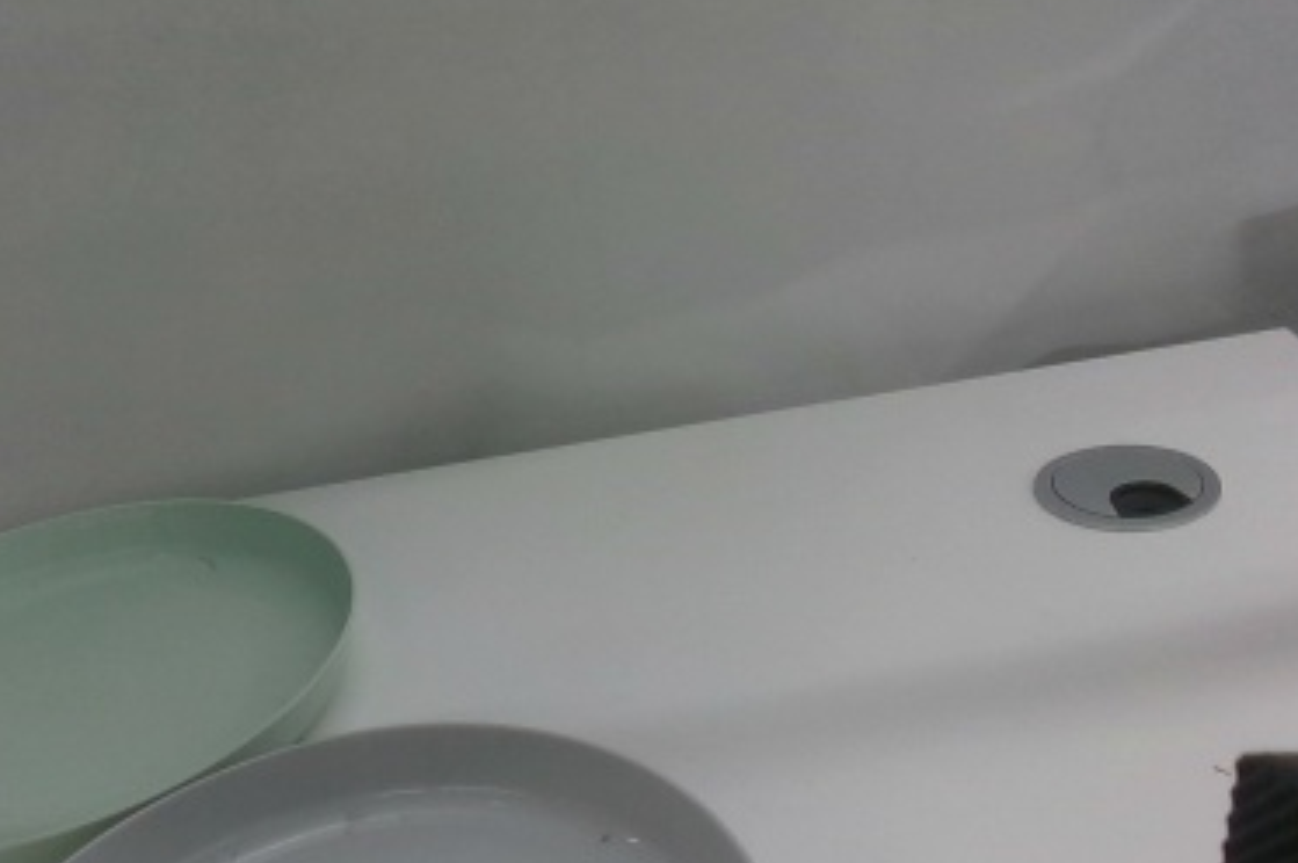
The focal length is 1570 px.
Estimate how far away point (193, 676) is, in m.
0.501
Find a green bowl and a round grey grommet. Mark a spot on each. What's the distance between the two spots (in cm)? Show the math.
Green bowl: at (106, 652), depth: about 52.0 cm
Round grey grommet: at (1111, 488), depth: about 52.4 cm
Gap across the image: about 33.7 cm
Depth gap = 52.4 - 52.0 = 0.4 cm
Total distance = sqrt(gap across the image^2 + depth gap^2) = sqrt(33.7^2 + 0.4^2) = 33.7 cm
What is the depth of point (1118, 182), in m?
0.632
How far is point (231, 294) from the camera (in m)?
0.587
